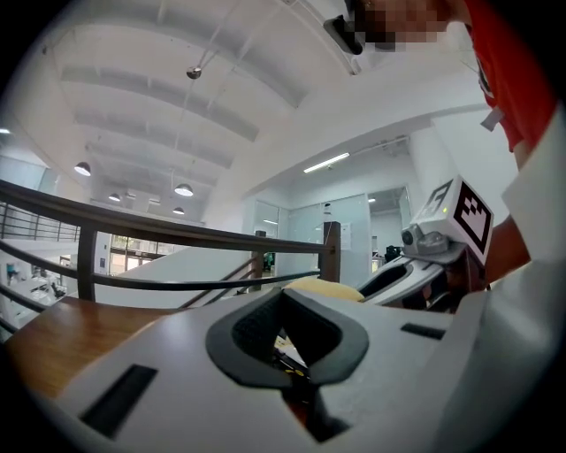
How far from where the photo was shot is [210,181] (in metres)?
5.199

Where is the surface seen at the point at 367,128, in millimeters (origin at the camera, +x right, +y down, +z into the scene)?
(961, -1051, 1140)

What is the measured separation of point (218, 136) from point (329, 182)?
3.405m

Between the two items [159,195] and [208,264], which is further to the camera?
[159,195]

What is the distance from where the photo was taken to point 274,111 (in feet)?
8.140

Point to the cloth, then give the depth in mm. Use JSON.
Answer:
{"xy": [323, 287], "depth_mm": 129}

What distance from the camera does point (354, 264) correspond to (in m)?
2.891

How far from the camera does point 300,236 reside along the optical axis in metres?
4.182

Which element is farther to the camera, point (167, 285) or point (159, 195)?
point (159, 195)

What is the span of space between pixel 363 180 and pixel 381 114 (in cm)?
223.0

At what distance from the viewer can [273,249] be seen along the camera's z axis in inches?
29.72

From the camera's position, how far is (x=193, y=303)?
1.610 m

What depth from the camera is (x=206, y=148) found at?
11.614 feet

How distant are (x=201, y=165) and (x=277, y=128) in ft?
10.558

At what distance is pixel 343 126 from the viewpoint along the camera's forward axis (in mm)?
1372

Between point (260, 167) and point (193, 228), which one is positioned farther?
point (260, 167)

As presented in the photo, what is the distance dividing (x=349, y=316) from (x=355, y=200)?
364.9 centimetres

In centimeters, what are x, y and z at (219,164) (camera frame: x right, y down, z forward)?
(-205.9, -203.2, 411.3)
